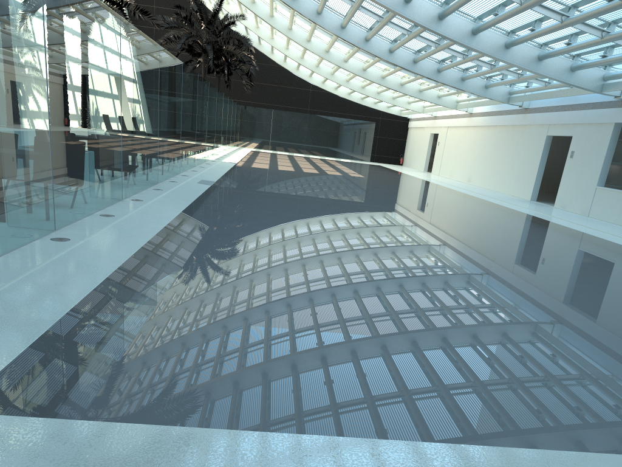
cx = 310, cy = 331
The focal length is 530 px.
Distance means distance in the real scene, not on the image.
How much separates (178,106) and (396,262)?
8.86 metres

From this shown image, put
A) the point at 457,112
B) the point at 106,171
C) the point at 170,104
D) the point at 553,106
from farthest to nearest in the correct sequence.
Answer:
the point at 457,112, the point at 553,106, the point at 170,104, the point at 106,171

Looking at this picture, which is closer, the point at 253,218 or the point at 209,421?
the point at 209,421

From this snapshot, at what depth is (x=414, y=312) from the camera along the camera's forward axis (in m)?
4.79

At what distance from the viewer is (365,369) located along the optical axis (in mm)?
3461

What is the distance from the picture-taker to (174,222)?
760 centimetres

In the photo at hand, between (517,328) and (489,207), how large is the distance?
11855 mm

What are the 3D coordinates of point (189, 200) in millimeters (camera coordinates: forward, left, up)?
(9743, 2229, 2411)

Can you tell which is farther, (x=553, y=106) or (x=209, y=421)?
(x=553, y=106)

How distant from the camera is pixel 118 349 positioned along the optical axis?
131 inches

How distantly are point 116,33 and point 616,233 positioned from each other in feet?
36.5

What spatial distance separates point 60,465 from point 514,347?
132 inches

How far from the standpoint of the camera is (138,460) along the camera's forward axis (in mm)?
2249

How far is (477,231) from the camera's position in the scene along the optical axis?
10.3 meters

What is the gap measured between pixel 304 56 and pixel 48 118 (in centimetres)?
2774

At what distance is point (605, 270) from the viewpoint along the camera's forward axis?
7.86m

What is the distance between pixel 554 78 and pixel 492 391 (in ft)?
45.7

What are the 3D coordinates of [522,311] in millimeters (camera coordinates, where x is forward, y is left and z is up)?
(5220, -2087, 202)

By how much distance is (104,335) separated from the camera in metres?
3.50

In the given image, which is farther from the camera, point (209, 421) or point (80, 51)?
point (80, 51)

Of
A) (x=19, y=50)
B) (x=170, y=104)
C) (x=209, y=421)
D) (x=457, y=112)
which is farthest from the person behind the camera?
(x=457, y=112)

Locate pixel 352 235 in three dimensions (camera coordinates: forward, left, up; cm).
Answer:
(824, -64, 150)

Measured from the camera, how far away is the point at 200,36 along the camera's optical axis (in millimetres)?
24142
